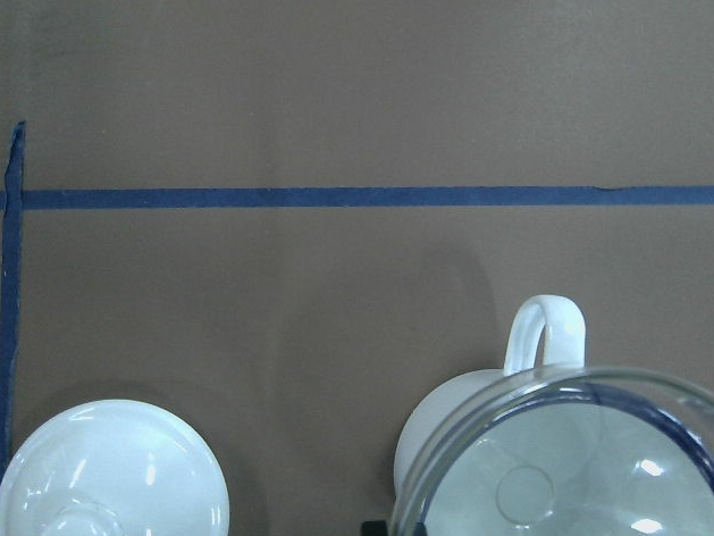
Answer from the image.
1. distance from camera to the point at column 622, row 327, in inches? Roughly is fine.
10
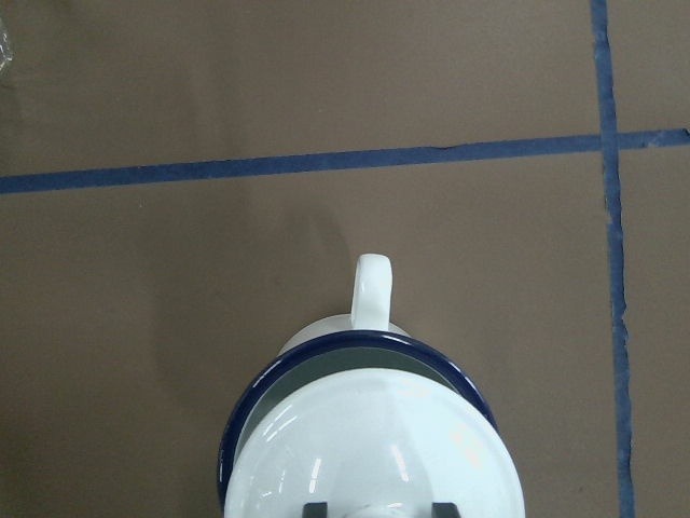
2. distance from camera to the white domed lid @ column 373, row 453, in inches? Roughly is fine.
6
